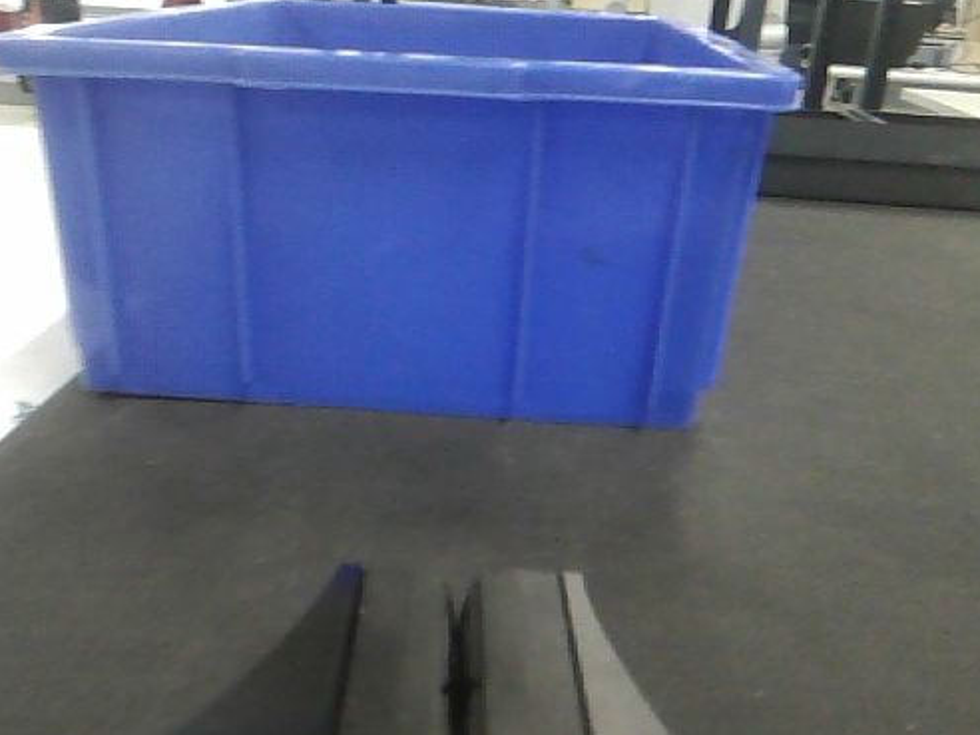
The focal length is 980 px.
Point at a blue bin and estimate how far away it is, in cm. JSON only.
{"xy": [401, 214], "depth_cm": 46.4}
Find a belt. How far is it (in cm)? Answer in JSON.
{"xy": [861, 548], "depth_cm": 40.3}
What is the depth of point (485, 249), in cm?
46.9
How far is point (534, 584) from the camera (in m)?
0.117
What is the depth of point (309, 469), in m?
0.440
